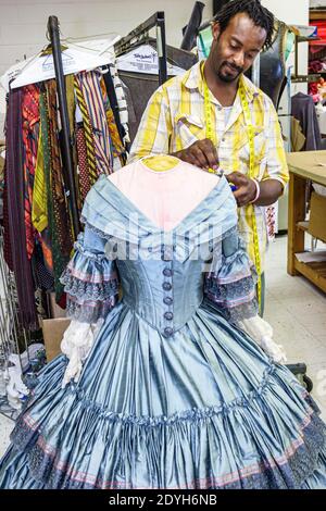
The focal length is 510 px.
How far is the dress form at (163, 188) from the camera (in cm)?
117.1
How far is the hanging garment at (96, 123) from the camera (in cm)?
171.4
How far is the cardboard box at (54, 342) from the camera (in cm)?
182.5
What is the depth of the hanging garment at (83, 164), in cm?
171.8
